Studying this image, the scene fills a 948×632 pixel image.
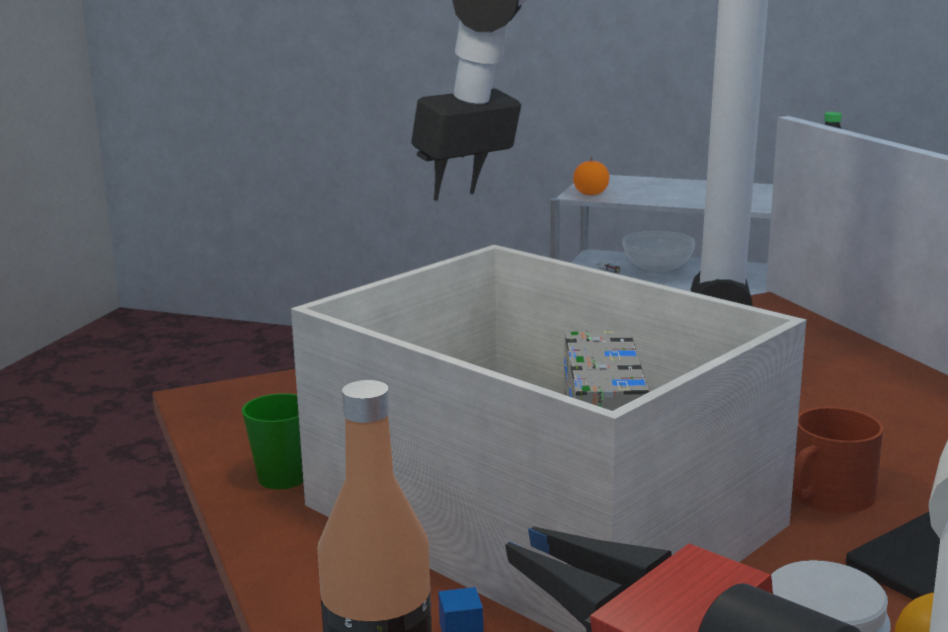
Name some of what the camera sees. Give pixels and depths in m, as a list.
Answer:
- block [460, 610]: 1.000 m
- bottle [372, 531]: 0.773 m

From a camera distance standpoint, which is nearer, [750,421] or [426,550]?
[426,550]

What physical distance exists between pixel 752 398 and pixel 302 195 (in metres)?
3.03

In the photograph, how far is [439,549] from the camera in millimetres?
1107

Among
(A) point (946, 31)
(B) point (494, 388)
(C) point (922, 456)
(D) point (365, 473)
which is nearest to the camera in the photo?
(D) point (365, 473)

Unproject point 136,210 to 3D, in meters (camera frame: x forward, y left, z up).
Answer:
(4.188, 1.197, 0.373)

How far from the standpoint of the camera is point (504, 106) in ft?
4.65

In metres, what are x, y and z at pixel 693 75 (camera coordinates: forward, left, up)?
(3.397, -0.633, 0.693)

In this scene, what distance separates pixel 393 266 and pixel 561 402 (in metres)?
3.00

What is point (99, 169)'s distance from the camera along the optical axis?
13.650 feet

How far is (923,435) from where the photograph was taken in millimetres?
1380

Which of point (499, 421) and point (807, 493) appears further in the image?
point (807, 493)

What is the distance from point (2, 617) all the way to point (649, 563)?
1.05 m

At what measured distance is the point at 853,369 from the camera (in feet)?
5.17

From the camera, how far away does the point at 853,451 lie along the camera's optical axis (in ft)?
3.90

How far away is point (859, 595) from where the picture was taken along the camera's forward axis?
0.80 meters

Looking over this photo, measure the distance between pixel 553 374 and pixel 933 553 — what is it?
446 mm

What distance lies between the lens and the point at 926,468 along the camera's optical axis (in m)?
1.30
